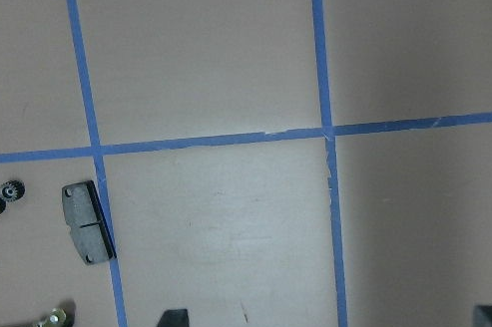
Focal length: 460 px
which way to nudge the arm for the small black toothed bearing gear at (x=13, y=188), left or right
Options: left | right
left
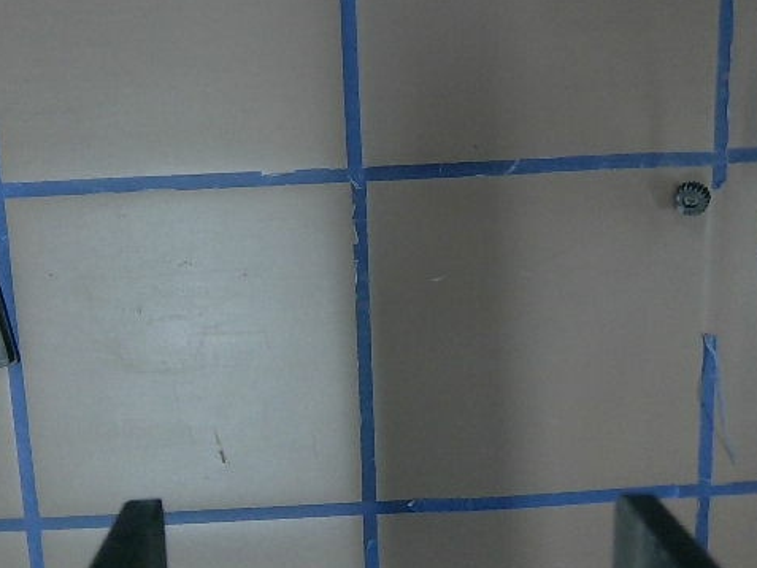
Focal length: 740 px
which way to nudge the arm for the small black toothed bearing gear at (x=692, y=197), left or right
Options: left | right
right
